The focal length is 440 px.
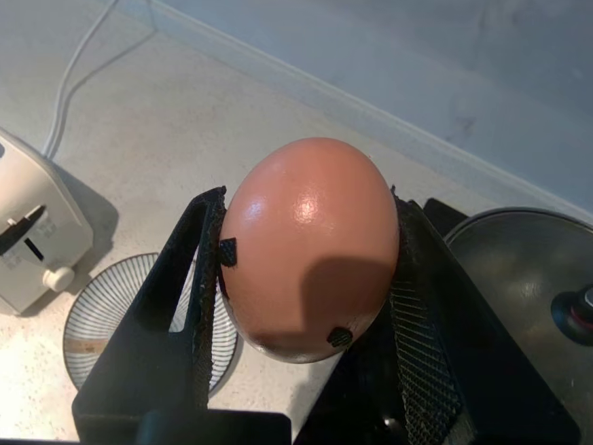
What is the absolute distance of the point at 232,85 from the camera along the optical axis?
70.4 cm

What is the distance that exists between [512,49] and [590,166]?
0.175 metres

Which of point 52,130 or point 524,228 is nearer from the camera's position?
point 524,228

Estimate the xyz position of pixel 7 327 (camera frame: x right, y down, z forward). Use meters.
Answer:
(-0.317, 0.115, 0.452)

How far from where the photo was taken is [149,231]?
0.542m

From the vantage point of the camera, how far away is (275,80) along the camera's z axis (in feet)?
2.298

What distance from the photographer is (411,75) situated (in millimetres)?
585

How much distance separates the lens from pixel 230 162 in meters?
0.619

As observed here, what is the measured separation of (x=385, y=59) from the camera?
1.932 feet

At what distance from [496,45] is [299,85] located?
284 millimetres

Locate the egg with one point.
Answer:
[310, 248]

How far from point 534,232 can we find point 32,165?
495 mm

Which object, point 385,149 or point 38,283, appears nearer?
point 38,283

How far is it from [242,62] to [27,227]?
1.513ft

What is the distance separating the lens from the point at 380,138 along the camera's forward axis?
674 millimetres

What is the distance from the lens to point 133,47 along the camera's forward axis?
0.720 metres

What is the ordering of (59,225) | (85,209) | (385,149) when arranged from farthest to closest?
(385,149) > (85,209) > (59,225)

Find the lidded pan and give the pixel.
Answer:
(566, 330)

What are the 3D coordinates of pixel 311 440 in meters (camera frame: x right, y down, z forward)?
(0.014, 0.219, 0.437)

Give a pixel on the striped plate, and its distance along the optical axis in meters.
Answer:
(97, 323), 0.458 meters
